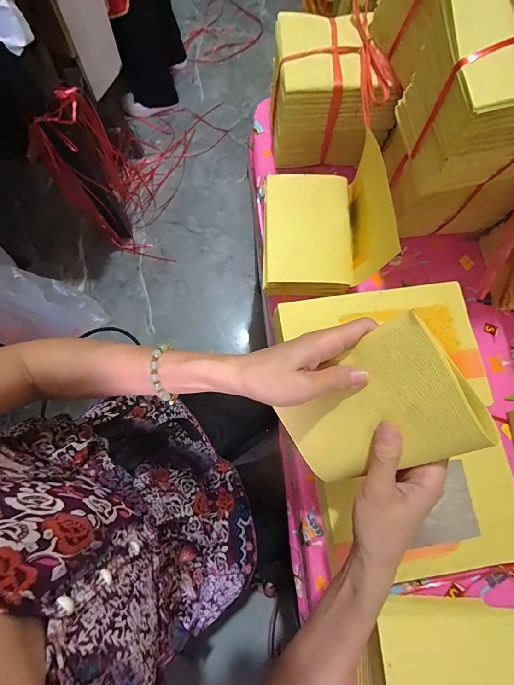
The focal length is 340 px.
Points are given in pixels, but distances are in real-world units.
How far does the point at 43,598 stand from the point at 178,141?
1548mm

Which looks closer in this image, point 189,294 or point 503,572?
point 503,572

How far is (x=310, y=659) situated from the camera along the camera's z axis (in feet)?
0.951

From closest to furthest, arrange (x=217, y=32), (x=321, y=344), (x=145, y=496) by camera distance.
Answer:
1. (x=321, y=344)
2. (x=145, y=496)
3. (x=217, y=32)

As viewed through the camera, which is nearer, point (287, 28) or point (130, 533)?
point (130, 533)

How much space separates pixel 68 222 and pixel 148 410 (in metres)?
1.089

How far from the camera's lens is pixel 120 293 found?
1287 mm

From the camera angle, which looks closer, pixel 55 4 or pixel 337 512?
pixel 337 512

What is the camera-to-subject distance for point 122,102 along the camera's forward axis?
1367 mm

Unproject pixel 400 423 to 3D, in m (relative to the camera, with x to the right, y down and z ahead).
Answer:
(0.115, 0.065, 0.275)

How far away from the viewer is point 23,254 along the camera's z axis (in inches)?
51.20

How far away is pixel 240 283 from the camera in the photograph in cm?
127.9

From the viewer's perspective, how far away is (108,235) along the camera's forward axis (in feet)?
4.335

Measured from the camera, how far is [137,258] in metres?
1.307

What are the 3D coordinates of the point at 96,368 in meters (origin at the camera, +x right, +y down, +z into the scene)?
(-0.151, 0.024, 0.320)

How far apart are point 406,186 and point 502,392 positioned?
316 millimetres

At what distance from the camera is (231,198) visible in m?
1.363

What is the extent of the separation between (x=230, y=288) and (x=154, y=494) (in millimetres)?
927

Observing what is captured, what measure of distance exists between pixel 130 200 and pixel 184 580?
130.1cm

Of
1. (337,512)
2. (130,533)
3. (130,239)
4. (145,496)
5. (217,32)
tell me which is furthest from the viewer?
(217,32)

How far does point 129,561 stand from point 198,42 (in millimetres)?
1920

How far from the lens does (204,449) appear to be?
0.604 metres

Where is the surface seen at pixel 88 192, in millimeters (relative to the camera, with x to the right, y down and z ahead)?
(-519, -464, 1054)
